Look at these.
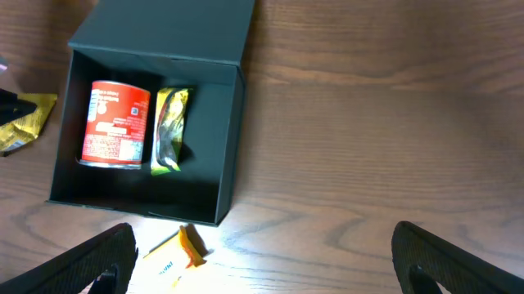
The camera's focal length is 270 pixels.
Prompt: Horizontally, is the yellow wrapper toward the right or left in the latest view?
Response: left

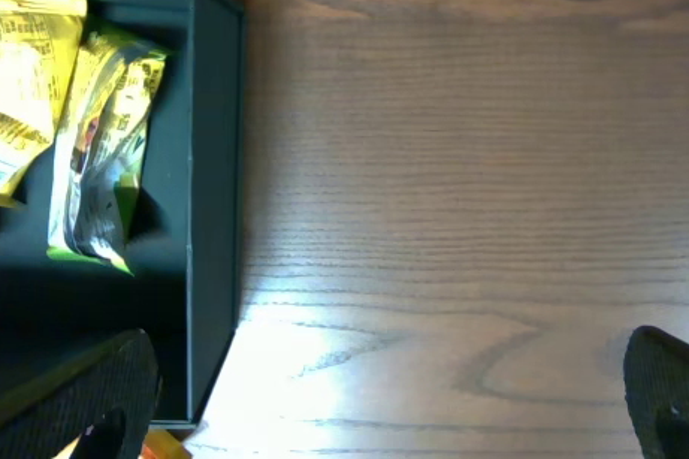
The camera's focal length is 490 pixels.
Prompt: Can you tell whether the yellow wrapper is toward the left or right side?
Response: left

